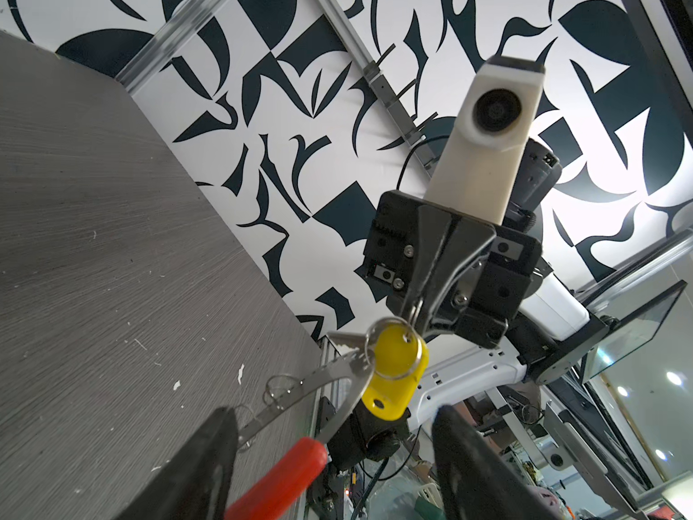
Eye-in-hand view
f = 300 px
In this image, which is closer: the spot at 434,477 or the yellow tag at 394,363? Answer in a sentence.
Of the spot at 434,477 and the yellow tag at 394,363, the one in front from the camera's view is the yellow tag at 394,363.
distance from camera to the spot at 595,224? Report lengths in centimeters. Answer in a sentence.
From the lens, the spot at 595,224 is about 73.6 centimeters away.
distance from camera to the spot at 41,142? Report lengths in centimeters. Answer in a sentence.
From the lens, the spot at 41,142 is about 34.5 centimeters away.
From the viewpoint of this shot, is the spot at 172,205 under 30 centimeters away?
no
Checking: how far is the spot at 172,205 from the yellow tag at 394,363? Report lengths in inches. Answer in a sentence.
The real-world distance between the spot at 172,205 and the yellow tag at 394,363 is approximately 20.9 inches.
